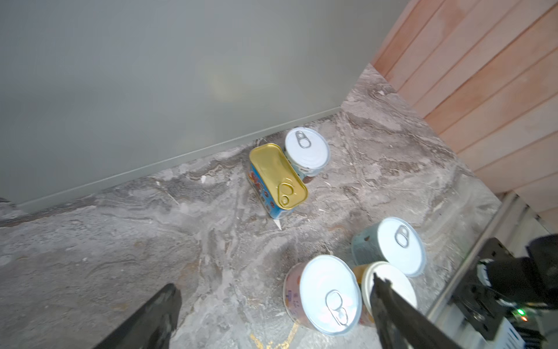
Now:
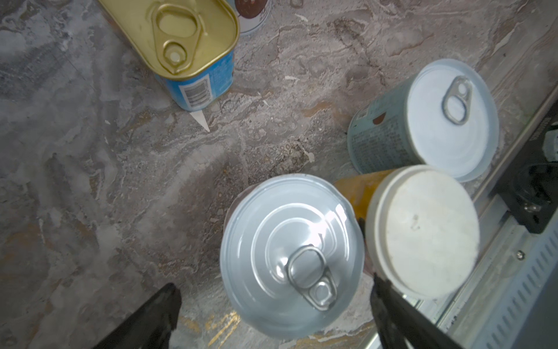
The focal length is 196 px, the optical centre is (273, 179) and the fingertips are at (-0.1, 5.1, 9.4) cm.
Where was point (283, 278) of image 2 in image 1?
[324, 303]
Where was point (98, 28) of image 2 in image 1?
[242, 178]
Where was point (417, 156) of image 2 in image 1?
[384, 258]
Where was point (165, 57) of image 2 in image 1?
[281, 200]
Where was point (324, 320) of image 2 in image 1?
[343, 331]
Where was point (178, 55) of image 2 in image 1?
[285, 201]
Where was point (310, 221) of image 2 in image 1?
[336, 278]
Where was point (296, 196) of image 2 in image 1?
[331, 265]
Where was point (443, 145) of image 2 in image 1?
[398, 256]
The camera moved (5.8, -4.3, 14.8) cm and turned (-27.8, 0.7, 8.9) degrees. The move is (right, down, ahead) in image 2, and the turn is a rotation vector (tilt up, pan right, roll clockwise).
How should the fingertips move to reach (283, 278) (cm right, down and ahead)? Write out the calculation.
Same point in image 1: (324, 303)
Lens distortion: small, but non-square pixels can throw off triangulation
Estimated depth ≈ 9.6 cm
Right of the camera ≈ 0.5 cm
Down from the camera ≈ 4.5 cm
From the fingertips = (right, down, depth) - fingertips = (0.5, 4.5, 9.6) - (-0.1, 5.1, 9.4) = (0.6, -0.6, 0.2) cm
Is that point where the fingertips would close? yes
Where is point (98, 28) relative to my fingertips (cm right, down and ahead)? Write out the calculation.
Same point in image 1: (242, 178)
Lens distortion: small
With the camera's turn undone = (242, 178) rotated by (27.8, -0.7, -8.9) degrees = (228, 81)
Disparity in x = 228 - 98 = 130 px
Pixels from centre = 228 - 273 = -45 px
Depth = (focal length * move right - pixels from centre * move ahead) / disparity = (196 * 5.8 - (-45) * 14.8) / 130 = (1136.8 - (-666)) / 130 = 1802.8 / 130 = 13.9 cm
Right of the camera ≈ -12.4 cm
Down from the camera ≈ -10.1 cm
From the fingertips = (right, down, depth) - fingertips = (-12.4, -10.1, 13.9) - (-0.1, 5.1, 9.4) = (-12.3, -15.2, 4.5) cm
Is that point where the fingertips would close? no
